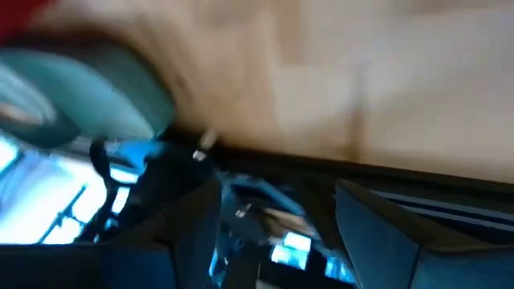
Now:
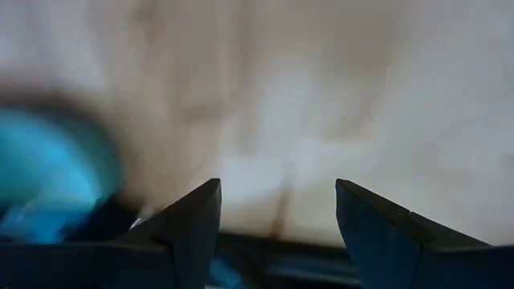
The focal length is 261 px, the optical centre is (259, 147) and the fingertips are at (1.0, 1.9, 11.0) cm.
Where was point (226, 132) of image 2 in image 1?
[265, 35]
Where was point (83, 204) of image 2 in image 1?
[143, 138]
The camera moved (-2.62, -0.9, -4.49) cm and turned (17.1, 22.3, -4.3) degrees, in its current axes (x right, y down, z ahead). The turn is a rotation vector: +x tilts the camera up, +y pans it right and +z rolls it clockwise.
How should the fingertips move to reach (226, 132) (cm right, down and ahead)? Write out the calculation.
Match in image 1: (265, 35)
Lens distortion: small
With the camera's turn undone = (265, 35) rotated by (-17.1, -22.3, 4.3) degrees = (168, 113)
Disparity in x = 168 − 226 = -58 px
Pixels from centre = 168 − 259 = -91 px
Depth = (focal length × move right − pixels from centre × move ahead) / disparity = (261 × (-2.62) − (-91) × (-4.49)) / (-58) = (-683.82 − 408.59) / (-58) = -1092.41 / (-58) = 18.8 cm
Right of the camera = (x − centre x) × depth / focal length = (226 − 259) × 18.8 / 261 = -2.4 cm
Down from the camera = (y − centre y) × depth / focal length = (132 − 147) × 18.8 / 261 = -1.1 cm
Offset = (right, down, depth) − fingertips = (-2.4, -1.1, 18.8) − (1.0, 1.9, 11.0) = (-3.4, -3.0, 7.8) cm
Is that point where the fingertips would close? no
